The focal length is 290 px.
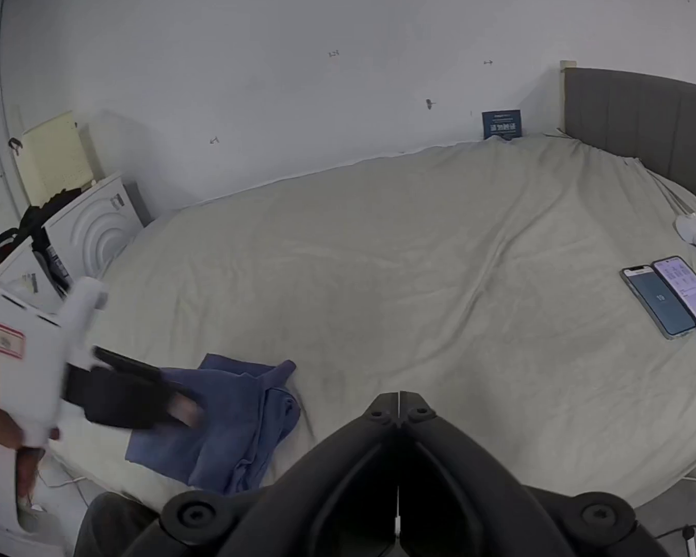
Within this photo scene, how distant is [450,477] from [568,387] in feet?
0.92

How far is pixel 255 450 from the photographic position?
0.28 metres

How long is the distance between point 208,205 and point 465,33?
127.1cm

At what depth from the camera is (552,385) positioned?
0.25m

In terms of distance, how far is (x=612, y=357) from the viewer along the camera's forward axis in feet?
0.77

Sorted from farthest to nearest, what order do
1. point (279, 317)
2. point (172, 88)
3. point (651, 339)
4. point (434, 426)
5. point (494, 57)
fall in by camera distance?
point (172, 88)
point (494, 57)
point (279, 317)
point (651, 339)
point (434, 426)

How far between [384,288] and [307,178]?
0.75m

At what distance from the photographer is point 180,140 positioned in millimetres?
1234

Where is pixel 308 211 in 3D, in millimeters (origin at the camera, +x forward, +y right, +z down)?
(768, -107, -176)

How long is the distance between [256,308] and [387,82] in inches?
39.94

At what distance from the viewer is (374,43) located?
0.90 m

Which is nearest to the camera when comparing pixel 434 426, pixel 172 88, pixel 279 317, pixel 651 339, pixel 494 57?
pixel 434 426

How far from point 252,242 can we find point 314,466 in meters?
0.69

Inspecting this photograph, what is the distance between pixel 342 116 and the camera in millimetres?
1107

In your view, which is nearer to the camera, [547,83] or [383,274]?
[383,274]

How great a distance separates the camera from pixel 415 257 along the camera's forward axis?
1.598ft

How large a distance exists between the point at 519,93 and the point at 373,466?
1366mm

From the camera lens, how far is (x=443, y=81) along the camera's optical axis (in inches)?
37.62

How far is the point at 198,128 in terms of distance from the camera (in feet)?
3.91

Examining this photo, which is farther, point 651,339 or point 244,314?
point 244,314

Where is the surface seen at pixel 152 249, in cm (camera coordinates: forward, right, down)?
(94.6, -73.0, -10.0)

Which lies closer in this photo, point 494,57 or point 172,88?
point 494,57

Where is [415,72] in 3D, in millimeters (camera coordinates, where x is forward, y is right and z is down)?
(953, 236, -818)
